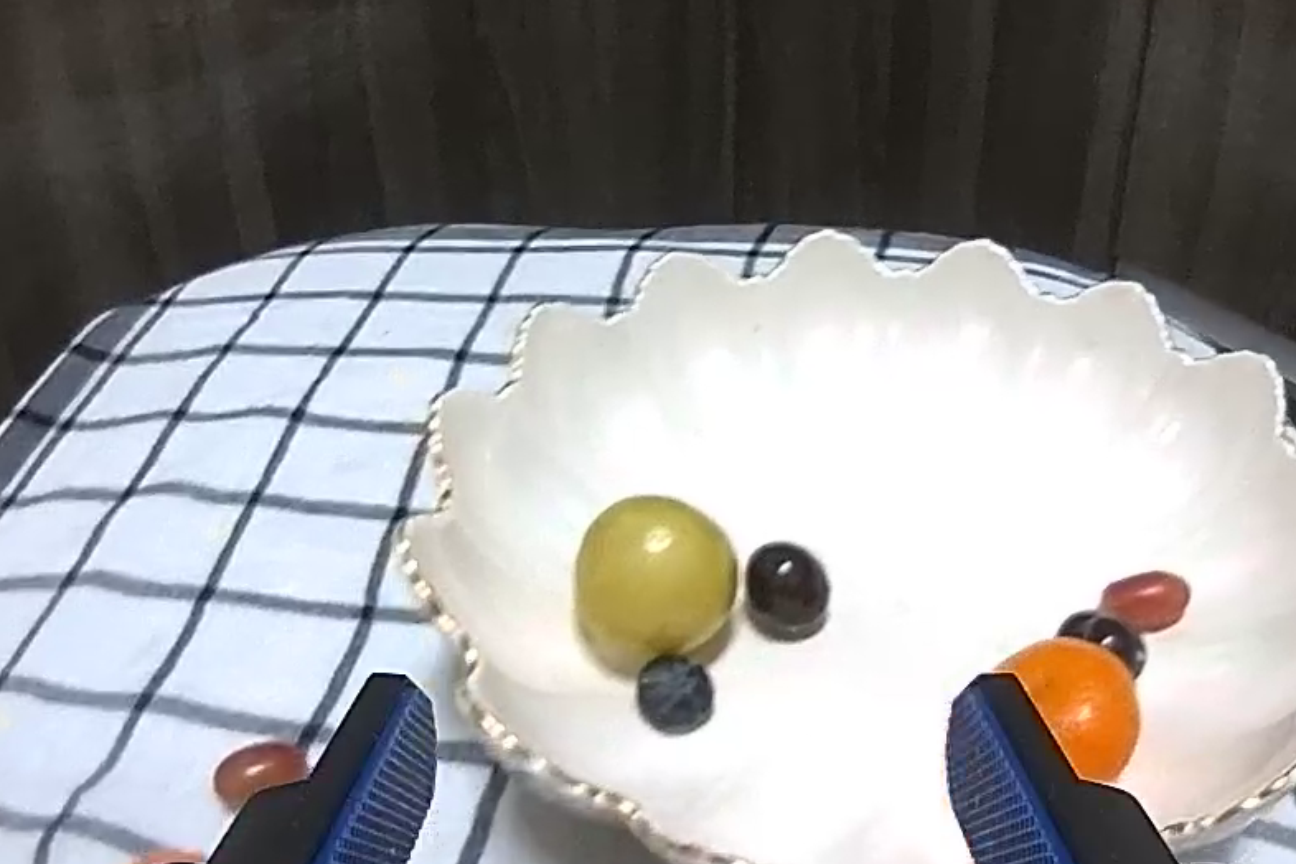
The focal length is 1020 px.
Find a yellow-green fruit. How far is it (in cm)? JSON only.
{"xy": [653, 563], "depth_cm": 27.8}
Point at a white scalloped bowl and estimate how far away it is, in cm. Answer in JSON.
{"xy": [973, 450], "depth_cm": 37.4}
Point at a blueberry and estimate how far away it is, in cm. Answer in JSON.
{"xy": [671, 681], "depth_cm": 27.3}
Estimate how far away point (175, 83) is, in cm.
56.3
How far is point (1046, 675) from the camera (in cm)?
24.1
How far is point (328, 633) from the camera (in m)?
0.315
